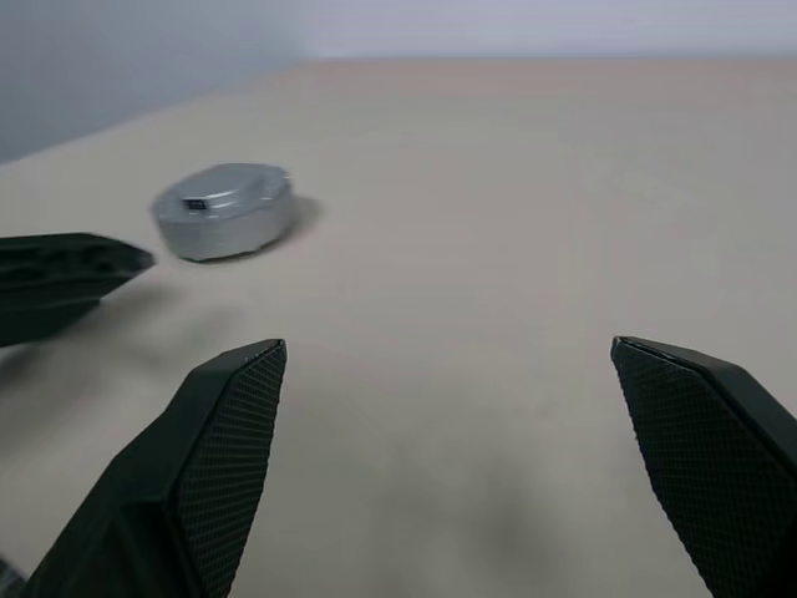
Q: What gripper opening do I need for the lid? Report lengths in cm. Reply in plain English.
A: In reality, the lid is 8.6 centimeters wide.
Q: depth from camera for the lid
Report lengths in cm. Reply in plain English.
A: Relative to the camera, the lid sits at a depth of 30.1 centimeters.
